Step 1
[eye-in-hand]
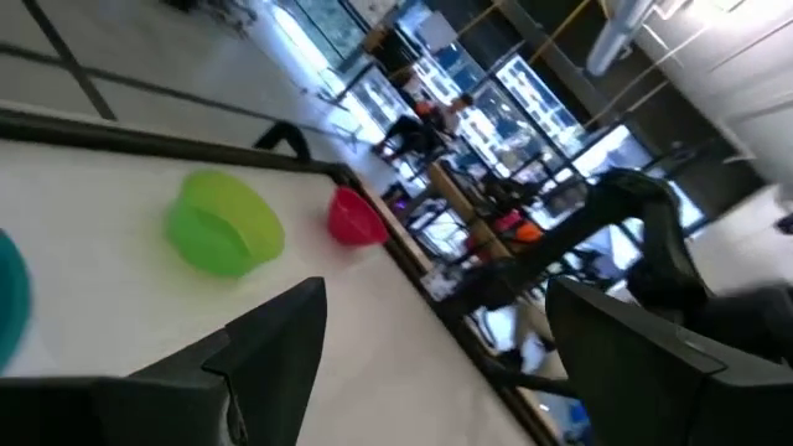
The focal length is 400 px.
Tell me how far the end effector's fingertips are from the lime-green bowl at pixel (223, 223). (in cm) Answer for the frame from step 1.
36.4 cm
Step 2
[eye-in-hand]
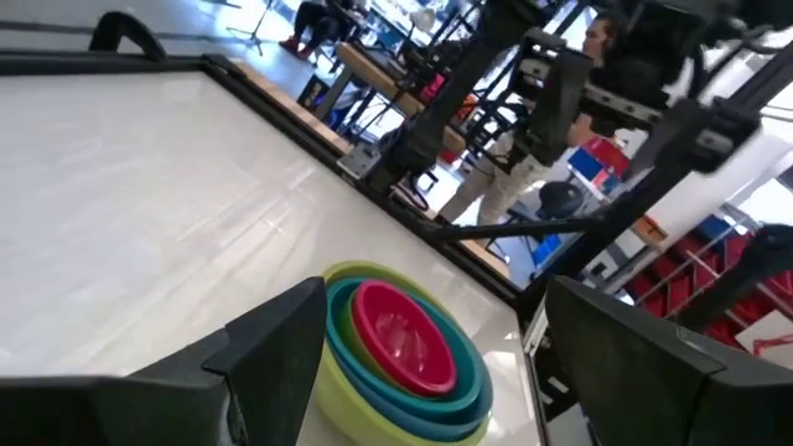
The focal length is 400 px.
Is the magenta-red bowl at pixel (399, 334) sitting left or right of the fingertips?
left
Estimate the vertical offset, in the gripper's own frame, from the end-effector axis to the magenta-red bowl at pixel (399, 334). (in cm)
down by 15.6 cm
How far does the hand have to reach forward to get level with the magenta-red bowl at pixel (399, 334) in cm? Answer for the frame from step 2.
20.4 cm
